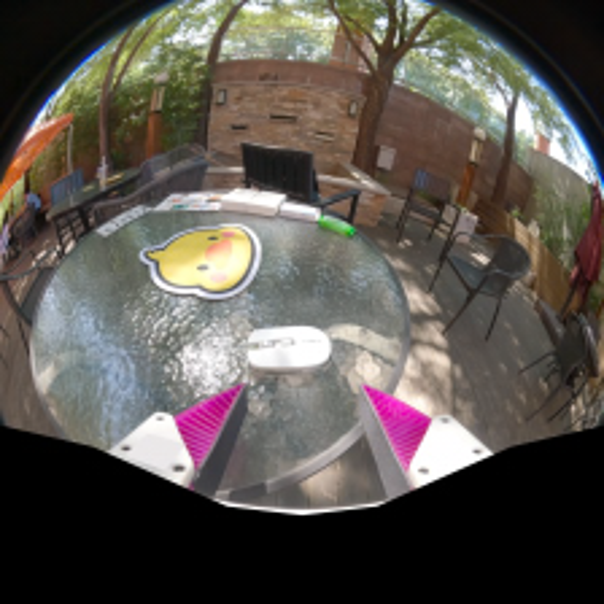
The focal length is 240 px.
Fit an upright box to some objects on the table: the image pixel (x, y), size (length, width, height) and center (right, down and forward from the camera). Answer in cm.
white computer mouse: [287, 349]; [9.7, 5.3, 2.0]; [-1.3, 5.7, 27.0] cm

